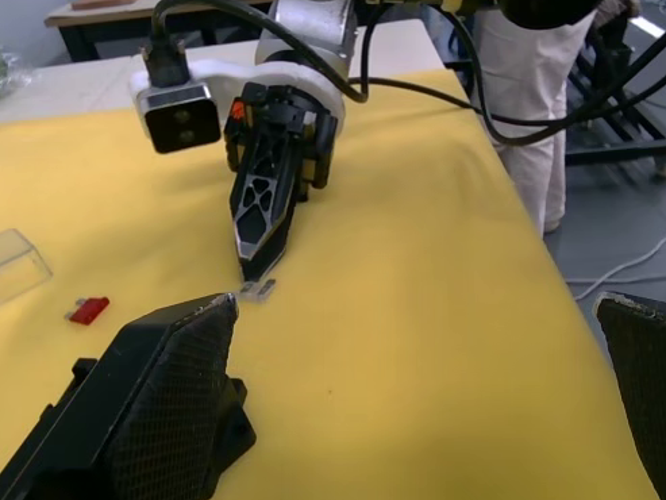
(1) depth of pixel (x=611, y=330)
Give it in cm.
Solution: I'd estimate 9.5 cm.
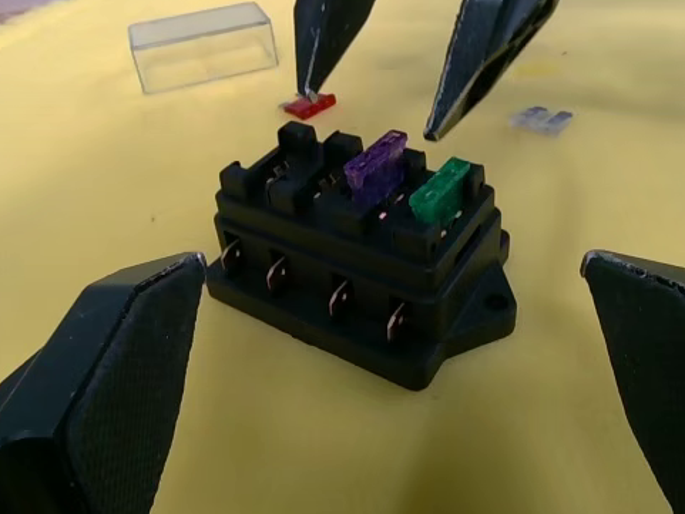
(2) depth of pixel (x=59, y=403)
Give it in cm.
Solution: I'd estimate 5.9 cm.
